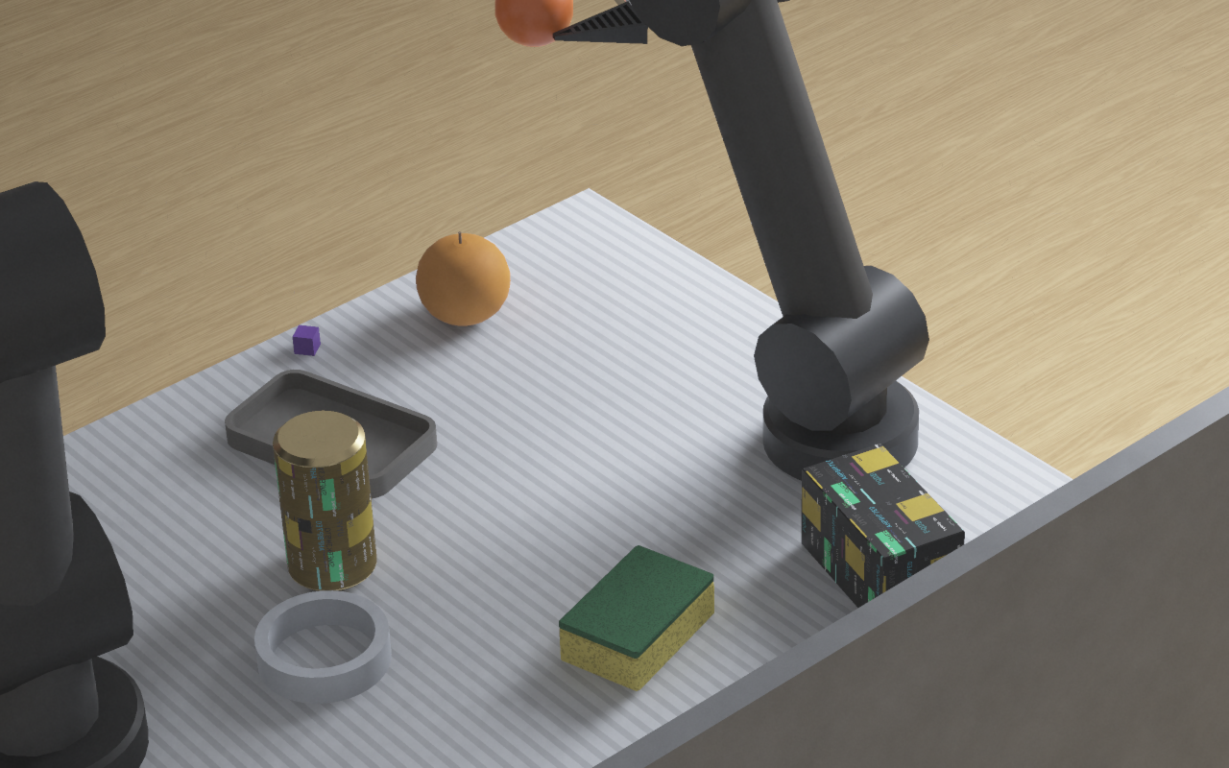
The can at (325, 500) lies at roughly 2.18 meters from the camera.
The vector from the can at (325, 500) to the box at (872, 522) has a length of 0.39 meters.
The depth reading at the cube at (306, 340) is 2.47 meters.
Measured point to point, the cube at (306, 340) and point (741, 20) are 0.50 meters apart.
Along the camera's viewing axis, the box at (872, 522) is 2.17 meters out.
